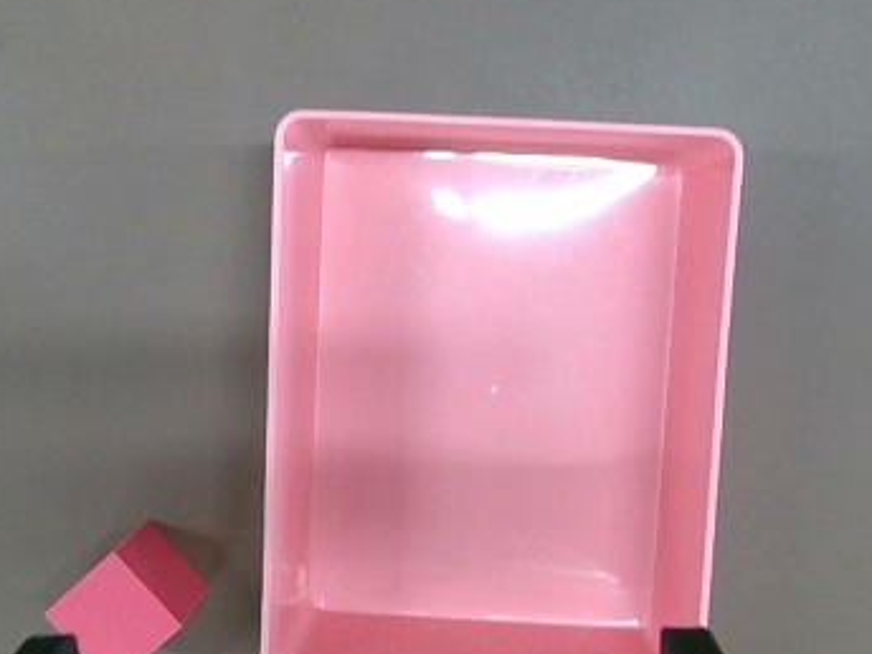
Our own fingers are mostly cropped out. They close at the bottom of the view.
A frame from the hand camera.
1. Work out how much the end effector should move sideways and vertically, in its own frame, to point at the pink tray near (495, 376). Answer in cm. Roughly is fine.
Right by 5 cm, then down by 4 cm.
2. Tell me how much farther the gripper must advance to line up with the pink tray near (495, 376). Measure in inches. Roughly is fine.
17 in.
